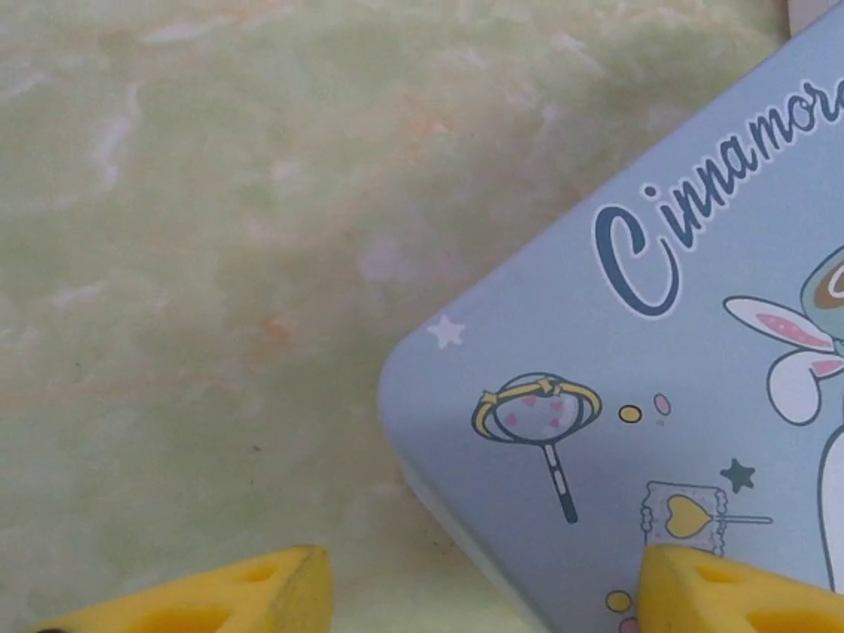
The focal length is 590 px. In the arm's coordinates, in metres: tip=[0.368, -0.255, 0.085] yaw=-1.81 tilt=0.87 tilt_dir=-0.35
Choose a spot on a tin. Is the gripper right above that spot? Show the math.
Tin: at (715, 386)
Going straight down, the gripper lands at: (481, 539)
Gap right in the image ≈ 0.044 m
Gap up in the image ≈ 0.028 m
Image right, in the arm's axes = (cos(yaw), sin(yaw)) = (cos(-1.81), sin(-1.81)) = (-0.237, -0.972)
Image up, in the arm's axes = (-sin(yaw), cos(yaw)) = (0.972, -0.237)
Move = gap right × image right + gap up × image up = 0.044 × (-0.237, -0.972) + 0.028 × (0.972, -0.237) = (0.017, -0.049) m
Goal = tip + move = (0.368, -0.255) + (0.017, -0.049) = (0.385, -0.304) m
Distance to move = √(0.017² + (-0.049)²) = 0.052 m
Lined up (within 0.02 m)? 0.052 ≥ 0.02, so no
